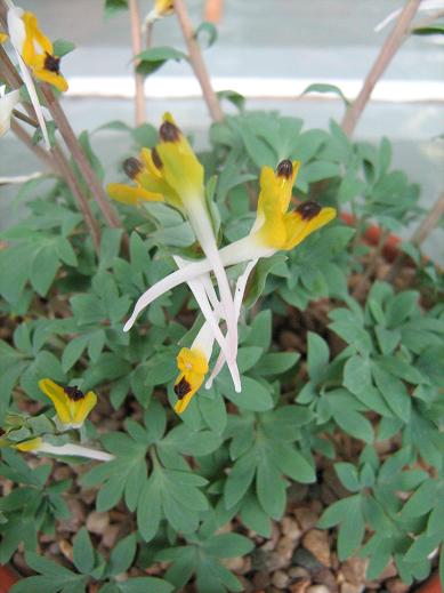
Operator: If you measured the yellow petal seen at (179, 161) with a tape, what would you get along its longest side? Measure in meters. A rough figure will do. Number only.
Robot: 0.01
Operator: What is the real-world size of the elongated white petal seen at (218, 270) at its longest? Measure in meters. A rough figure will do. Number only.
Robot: 0.03
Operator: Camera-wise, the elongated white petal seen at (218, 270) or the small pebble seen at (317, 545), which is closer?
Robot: elongated white petal
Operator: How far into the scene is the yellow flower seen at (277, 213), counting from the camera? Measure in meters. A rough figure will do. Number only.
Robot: 0.13
